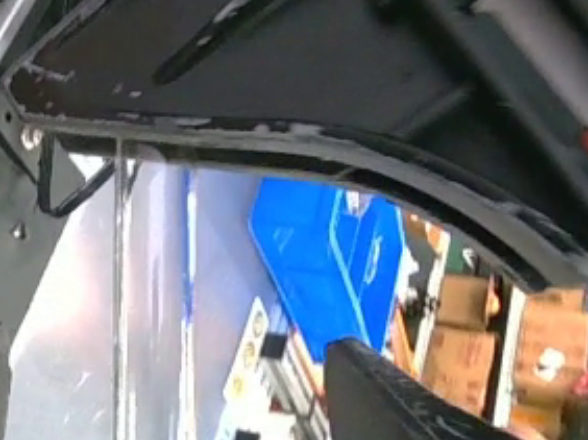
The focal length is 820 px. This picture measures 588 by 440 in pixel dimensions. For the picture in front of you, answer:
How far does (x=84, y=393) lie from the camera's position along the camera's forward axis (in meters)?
0.53

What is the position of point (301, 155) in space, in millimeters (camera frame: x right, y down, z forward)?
(1, -13, 166)

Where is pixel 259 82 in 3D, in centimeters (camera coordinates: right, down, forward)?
(-0.7, -2.6, 15.7)

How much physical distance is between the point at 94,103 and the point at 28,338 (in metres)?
0.34

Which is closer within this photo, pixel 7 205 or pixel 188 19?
pixel 188 19

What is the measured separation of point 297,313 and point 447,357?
286.7 cm

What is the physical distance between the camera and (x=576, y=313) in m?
3.75

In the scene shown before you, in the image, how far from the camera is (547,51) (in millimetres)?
140

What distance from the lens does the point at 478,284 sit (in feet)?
12.73

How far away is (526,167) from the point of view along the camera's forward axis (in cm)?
14.0

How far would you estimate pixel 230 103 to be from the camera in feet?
0.52

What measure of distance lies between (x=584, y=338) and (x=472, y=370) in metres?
0.49

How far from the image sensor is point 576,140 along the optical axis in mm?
136

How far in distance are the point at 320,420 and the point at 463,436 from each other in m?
0.94

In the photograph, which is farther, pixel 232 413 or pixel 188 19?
pixel 232 413

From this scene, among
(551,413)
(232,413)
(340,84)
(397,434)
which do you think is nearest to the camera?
(397,434)

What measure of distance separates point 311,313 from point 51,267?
0.47 metres

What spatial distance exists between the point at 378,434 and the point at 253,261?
2.295 ft

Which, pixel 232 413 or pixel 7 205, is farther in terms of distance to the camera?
pixel 232 413

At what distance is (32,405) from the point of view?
0.47 metres

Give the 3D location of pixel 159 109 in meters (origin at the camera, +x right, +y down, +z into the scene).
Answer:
(-0.027, -0.022, 0.161)

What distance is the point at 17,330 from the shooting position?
0.45 m

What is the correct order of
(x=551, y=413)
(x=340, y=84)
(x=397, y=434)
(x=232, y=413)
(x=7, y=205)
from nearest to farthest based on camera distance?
(x=397, y=434), (x=340, y=84), (x=7, y=205), (x=232, y=413), (x=551, y=413)
